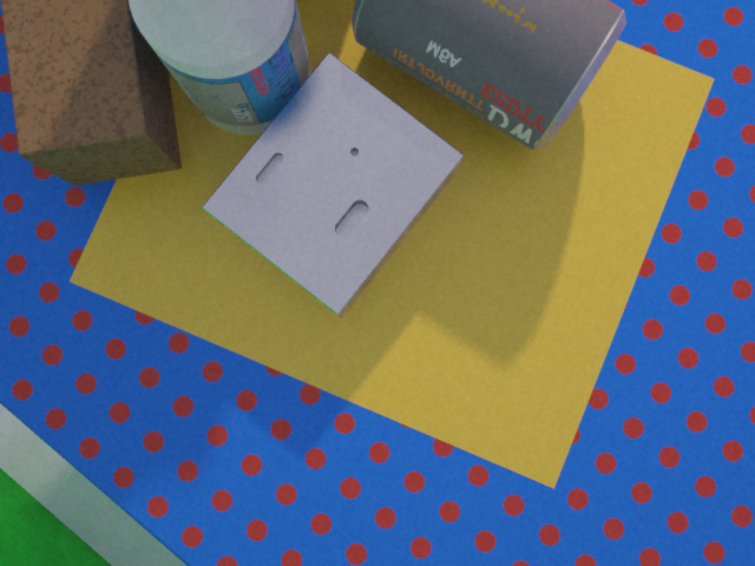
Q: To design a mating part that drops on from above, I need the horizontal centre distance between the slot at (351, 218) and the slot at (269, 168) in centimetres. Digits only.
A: 5
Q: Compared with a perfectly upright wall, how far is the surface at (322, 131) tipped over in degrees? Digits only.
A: 90
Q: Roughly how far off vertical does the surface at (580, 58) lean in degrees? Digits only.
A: 80
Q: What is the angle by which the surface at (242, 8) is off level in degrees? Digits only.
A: 53
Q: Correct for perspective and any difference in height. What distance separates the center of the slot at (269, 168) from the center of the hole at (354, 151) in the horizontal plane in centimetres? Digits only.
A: 4
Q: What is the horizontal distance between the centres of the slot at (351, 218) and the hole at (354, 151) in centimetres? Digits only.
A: 3
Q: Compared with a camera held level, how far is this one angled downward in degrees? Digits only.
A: 85
